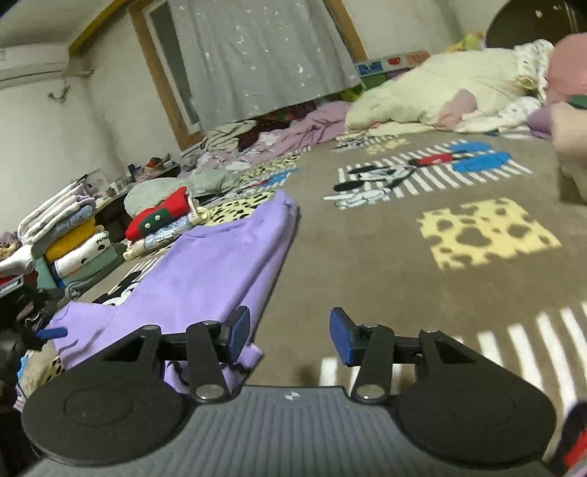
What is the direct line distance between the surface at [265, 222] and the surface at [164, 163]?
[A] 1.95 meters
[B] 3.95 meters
A

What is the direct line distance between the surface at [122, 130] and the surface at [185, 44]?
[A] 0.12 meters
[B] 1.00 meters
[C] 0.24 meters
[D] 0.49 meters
B

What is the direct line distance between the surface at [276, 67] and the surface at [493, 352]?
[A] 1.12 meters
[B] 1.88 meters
B

